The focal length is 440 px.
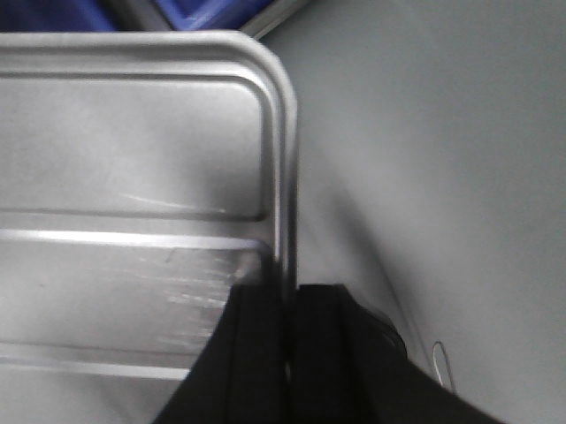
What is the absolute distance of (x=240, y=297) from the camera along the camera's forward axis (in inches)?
4.01

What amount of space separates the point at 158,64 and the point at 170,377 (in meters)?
0.095

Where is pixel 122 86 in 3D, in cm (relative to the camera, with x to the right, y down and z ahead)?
(-4.5, -3.2, 12.4)

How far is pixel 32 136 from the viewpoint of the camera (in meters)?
0.129

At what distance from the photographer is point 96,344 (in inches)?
5.42

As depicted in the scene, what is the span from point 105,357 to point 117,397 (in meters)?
0.020

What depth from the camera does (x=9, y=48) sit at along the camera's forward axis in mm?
113

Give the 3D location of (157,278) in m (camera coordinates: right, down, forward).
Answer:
(-0.037, 0.024, 0.132)

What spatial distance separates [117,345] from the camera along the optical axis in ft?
0.450

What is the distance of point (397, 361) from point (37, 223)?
11.2cm

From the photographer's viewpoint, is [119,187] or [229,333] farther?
[119,187]

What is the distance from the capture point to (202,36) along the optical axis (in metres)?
0.105

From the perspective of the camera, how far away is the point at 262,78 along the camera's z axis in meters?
0.114

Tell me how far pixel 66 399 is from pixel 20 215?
8.4cm

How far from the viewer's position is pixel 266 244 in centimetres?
12.6

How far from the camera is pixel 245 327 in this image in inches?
3.55

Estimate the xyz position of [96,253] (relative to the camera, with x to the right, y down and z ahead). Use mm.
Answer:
(-56, 17, 132)

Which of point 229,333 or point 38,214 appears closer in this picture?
point 229,333

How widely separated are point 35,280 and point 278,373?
96mm

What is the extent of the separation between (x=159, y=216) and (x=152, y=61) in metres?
0.044
